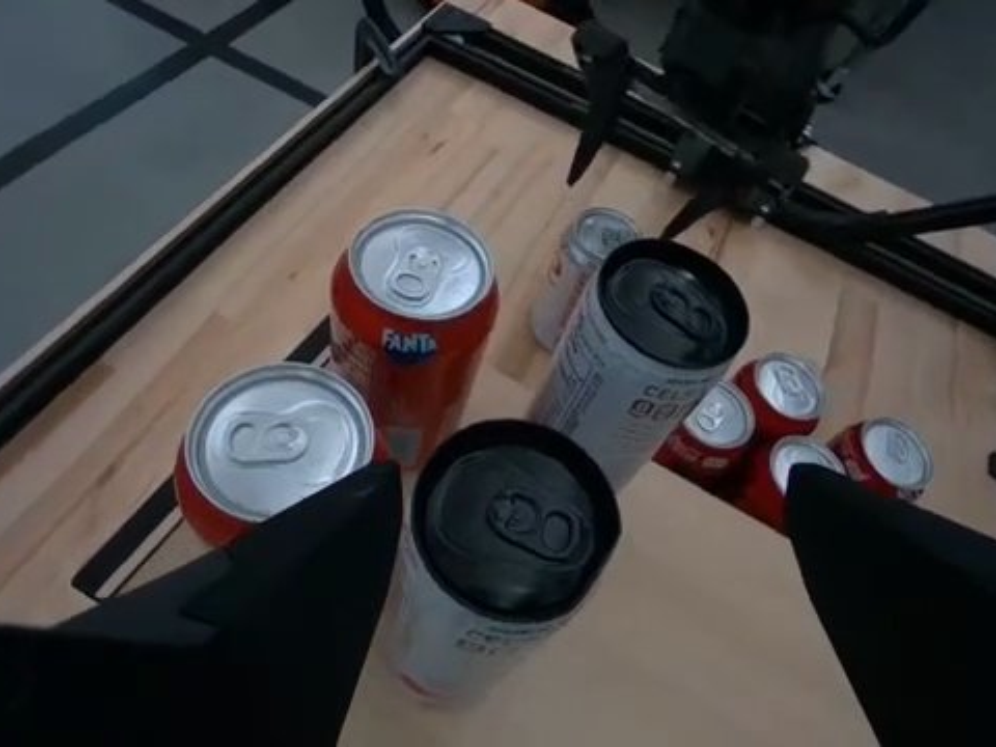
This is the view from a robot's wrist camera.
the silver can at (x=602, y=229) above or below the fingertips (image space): above
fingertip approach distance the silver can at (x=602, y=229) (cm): 42.4
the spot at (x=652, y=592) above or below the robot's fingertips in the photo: below
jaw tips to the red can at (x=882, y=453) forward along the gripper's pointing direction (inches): 12.3
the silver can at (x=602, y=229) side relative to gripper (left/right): right
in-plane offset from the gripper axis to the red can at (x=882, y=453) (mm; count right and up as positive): [220, -146]
